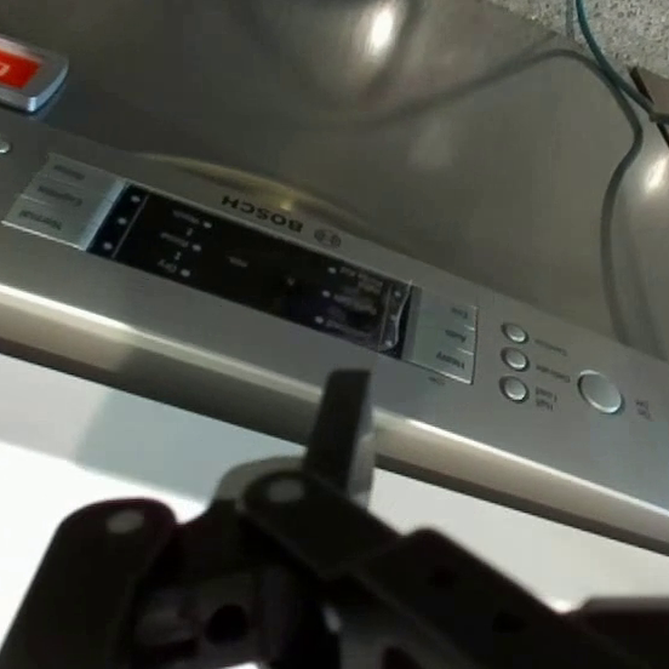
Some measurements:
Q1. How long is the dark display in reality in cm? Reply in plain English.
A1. The maximum extent of the dark display is roughly 11.6 cm.

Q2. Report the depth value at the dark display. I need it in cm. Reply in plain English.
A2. From where the picture was taken, the dark display is about 34.0 cm away.

